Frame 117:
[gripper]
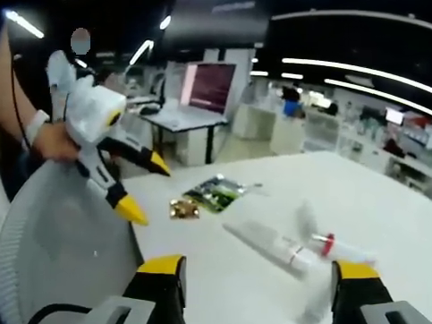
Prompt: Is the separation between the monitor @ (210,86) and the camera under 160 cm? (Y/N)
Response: Y

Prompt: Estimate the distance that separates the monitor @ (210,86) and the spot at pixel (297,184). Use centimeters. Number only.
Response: 53.6

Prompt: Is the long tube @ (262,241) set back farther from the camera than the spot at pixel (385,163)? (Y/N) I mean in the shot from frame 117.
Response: N

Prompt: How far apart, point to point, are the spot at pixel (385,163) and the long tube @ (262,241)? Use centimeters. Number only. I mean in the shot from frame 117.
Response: 227.8

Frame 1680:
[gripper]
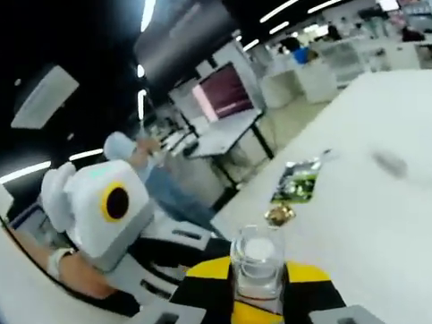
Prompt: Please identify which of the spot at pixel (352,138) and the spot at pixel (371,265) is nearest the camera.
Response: spot at pixel (371,265)

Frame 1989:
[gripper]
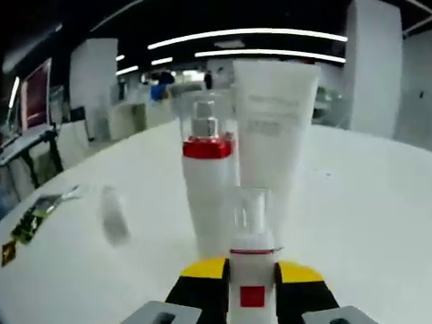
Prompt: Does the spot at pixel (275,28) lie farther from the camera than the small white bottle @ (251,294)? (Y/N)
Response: Y

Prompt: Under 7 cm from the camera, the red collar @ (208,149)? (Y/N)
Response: N

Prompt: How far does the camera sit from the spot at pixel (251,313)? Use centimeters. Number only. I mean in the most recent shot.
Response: 8.9

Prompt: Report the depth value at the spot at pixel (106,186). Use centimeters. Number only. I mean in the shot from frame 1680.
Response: 10.8

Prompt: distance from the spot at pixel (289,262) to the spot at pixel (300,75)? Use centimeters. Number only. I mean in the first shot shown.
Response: 483.7

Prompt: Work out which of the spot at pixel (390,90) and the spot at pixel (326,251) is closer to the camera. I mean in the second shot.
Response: spot at pixel (326,251)

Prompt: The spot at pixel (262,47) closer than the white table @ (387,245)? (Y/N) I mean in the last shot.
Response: N

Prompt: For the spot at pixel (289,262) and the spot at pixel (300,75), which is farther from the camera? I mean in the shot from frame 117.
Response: spot at pixel (300,75)

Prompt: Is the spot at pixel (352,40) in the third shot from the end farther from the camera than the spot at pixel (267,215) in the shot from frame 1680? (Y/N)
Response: Y

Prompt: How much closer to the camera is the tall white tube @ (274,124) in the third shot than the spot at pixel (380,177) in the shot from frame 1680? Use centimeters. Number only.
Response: 16.8

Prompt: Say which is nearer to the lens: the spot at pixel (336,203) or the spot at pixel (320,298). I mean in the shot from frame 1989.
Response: spot at pixel (320,298)

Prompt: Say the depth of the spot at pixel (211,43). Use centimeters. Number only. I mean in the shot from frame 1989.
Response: 404.7

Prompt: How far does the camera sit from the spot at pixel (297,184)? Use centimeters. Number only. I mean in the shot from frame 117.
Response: 57.2

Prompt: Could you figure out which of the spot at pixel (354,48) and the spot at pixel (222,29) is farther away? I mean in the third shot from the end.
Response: spot at pixel (354,48)

